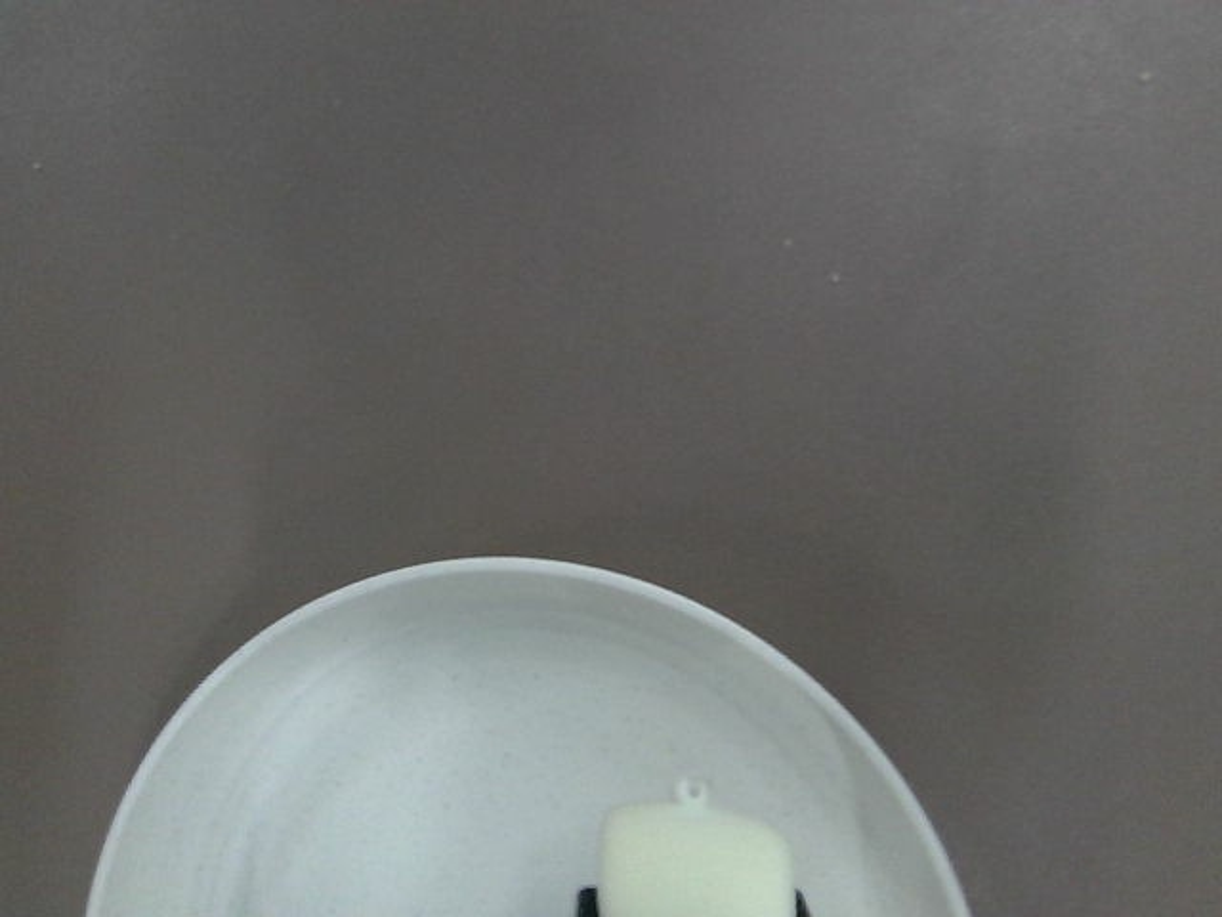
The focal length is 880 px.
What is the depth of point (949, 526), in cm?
20.8
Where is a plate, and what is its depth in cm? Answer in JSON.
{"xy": [417, 749], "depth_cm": 21.5}
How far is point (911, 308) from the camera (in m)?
0.213
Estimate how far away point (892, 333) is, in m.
0.213
